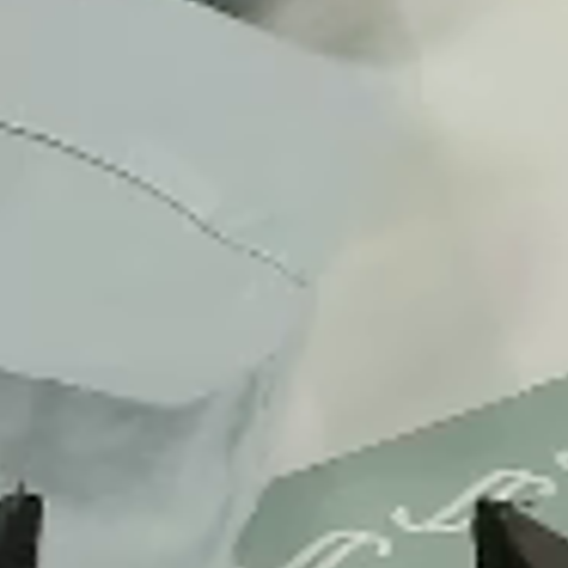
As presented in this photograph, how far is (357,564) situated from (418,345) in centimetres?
4.6

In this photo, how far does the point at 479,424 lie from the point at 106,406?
7.3cm

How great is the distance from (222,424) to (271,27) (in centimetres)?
7.6

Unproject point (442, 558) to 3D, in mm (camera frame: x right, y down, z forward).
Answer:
(32, 55, 294)

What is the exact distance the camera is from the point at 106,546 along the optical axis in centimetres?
28.8

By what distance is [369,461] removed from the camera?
29.0 centimetres

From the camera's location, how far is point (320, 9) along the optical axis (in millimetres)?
276

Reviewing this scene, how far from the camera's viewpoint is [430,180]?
28.3 cm

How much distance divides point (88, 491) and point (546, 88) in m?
0.117

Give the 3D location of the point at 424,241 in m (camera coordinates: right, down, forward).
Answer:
(0.027, -0.008, 0.284)

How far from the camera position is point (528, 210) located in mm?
285

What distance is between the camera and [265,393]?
286 millimetres

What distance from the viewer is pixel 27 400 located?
281 millimetres

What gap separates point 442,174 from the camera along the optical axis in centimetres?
28.3

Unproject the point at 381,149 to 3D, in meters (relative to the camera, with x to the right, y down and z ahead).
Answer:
(0.019, -0.026, 0.282)

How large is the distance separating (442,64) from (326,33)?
0.023 metres

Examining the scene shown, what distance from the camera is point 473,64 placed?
28.0 centimetres

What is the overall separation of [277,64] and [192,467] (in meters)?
0.079
